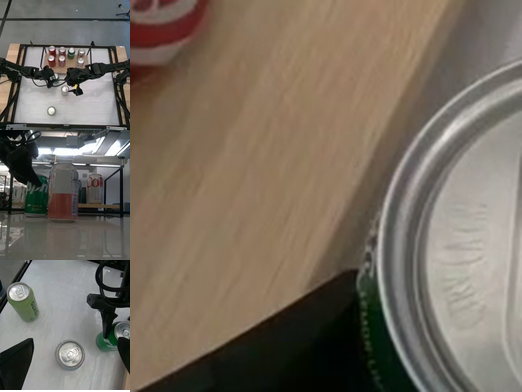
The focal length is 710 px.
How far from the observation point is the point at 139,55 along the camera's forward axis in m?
0.17

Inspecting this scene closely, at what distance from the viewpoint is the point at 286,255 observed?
0.15 m

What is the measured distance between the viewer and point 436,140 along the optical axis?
8.4cm

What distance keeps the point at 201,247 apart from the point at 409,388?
0.09m

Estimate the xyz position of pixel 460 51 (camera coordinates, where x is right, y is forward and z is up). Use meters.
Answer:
(0.045, 0.232, 0.049)

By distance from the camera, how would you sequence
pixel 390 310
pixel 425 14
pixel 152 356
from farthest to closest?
pixel 425 14
pixel 152 356
pixel 390 310

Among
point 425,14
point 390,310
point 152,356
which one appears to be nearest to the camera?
point 390,310

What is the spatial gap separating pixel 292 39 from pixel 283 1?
0.048ft

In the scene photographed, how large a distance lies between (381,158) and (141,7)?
61 mm

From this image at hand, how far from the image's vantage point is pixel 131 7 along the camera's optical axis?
164 mm

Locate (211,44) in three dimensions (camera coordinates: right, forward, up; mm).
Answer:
(-27, 188, 38)

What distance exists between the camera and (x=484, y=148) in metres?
0.08

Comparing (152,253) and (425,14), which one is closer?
(152,253)

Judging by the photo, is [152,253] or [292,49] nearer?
[152,253]

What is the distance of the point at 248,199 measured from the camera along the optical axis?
161 millimetres

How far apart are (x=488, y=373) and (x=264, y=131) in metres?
0.11

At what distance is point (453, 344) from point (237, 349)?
0.02 metres

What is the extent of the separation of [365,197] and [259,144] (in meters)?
0.03

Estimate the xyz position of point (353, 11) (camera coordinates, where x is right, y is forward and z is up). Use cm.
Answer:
(0.8, 18.8, 4.9)

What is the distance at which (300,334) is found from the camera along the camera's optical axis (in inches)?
3.34

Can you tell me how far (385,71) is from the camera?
0.580ft

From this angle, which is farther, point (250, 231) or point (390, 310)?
point (250, 231)

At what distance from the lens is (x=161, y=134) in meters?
0.17
